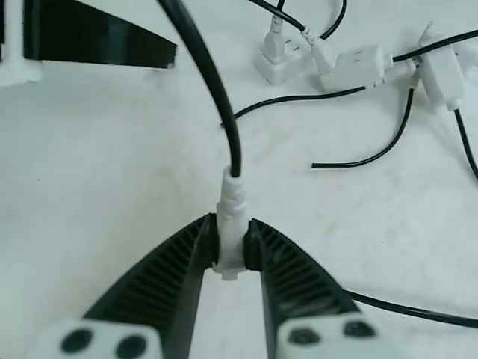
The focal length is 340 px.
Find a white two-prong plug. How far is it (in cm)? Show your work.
Pixel: (230, 199)
Edges: (216, 222), (248, 224)
Apparent size = √((248 - 216)² + (224 - 222)²) = 32 px
Physical size ≈ 1.2 cm
Depth = focal length × physical size / apparent size = 340 × 1.2 / 32 = 12.8 cm
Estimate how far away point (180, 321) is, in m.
0.09
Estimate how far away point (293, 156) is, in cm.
27.0
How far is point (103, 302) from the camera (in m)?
0.09
